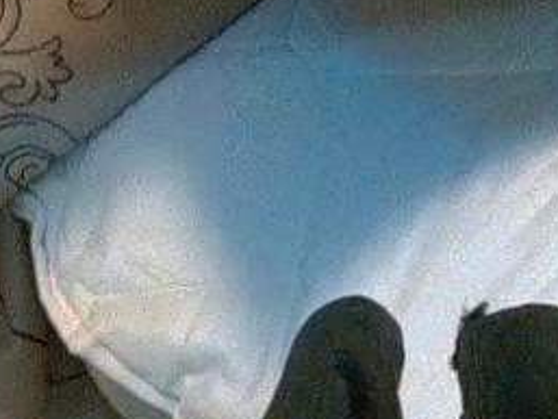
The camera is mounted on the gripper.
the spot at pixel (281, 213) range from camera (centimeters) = 32.2
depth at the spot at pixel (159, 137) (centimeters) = 36.1
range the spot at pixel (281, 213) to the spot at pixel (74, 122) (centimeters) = 10.5
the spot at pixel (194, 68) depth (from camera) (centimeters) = 37.4
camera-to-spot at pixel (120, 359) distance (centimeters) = 33.7
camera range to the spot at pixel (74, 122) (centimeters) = 37.2
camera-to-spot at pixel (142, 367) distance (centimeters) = 33.2
